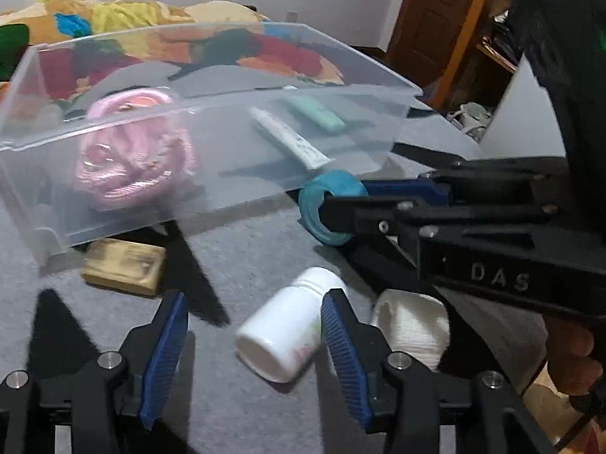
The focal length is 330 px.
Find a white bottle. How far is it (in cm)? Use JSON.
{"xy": [281, 336], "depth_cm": 11.3}
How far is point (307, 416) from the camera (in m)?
0.12
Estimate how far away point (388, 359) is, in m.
0.07
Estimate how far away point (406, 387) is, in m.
0.06
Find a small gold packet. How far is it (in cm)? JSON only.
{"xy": [114, 263], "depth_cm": 14.6}
